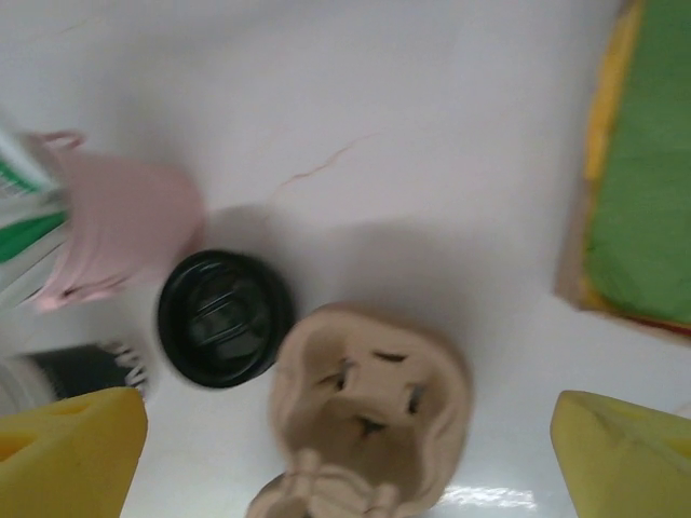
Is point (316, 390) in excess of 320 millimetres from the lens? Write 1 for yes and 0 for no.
0
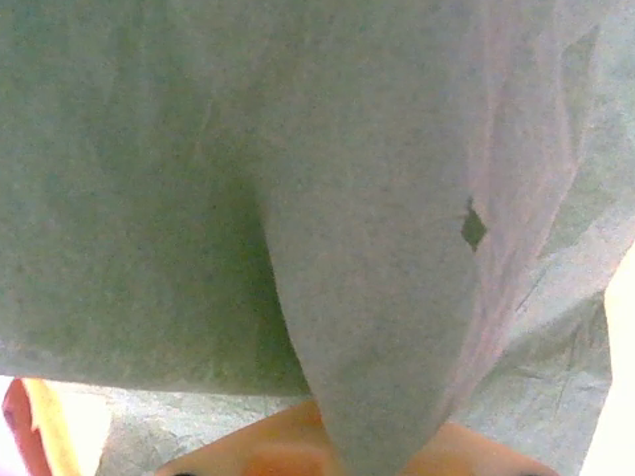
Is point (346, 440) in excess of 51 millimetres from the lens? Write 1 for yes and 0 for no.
1
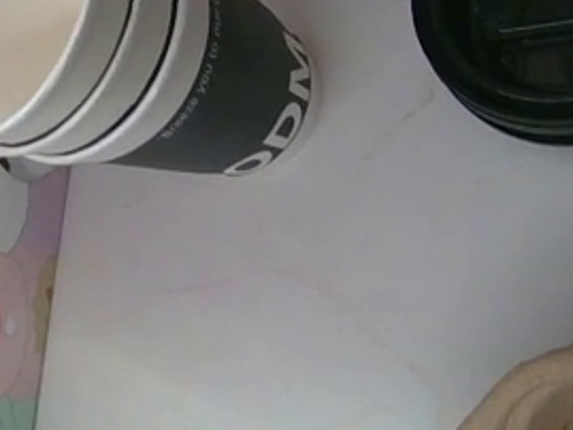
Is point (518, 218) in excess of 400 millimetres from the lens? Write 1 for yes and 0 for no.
0
